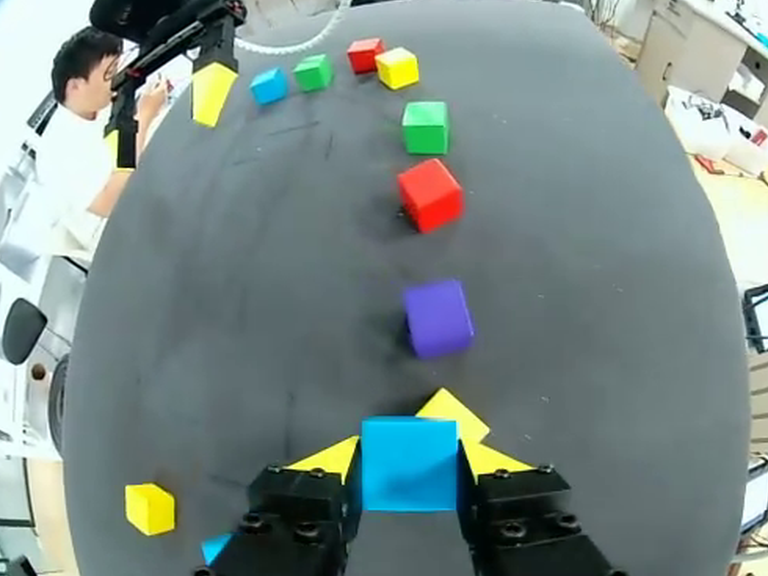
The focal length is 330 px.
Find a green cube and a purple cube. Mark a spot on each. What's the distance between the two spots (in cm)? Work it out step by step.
Green cube: at (423, 126), depth ≈ 20.9 cm
Purple cube: at (436, 317), depth ≈ 16.4 cm
Gap across the image ≈ 13.7 cm
Depth gap = 20.9 - 16.4 = 4.5 cm
Straight-line distance = √(gap across the image² + depth gap²) = √(13.7² + 4.5²) = 14.4 cm
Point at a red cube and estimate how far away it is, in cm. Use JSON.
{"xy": [430, 193], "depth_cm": 18.7}
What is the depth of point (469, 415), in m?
0.147
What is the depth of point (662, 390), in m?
0.160
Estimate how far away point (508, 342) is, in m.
0.185
